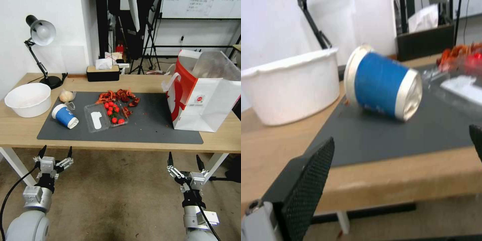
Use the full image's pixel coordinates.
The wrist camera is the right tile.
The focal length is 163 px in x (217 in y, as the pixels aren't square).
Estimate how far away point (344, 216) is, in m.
1.002
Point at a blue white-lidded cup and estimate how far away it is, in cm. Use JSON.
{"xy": [382, 87], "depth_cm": 24.7}
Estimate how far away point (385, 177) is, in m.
0.170
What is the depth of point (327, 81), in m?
0.364
